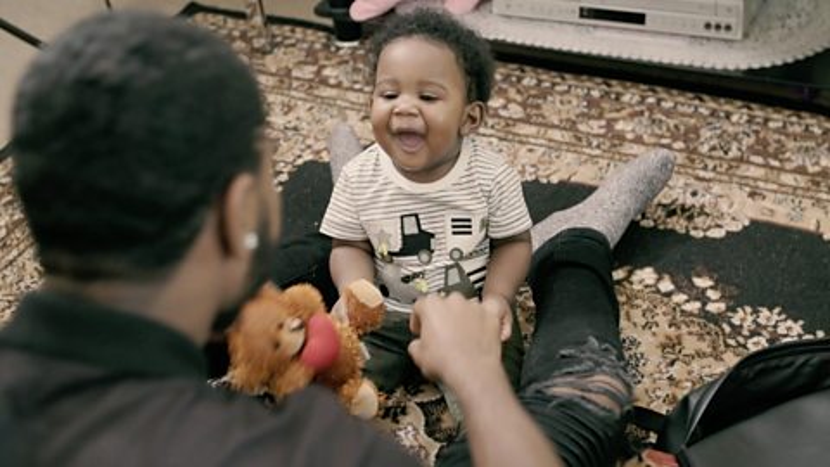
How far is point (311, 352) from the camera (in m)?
1.23
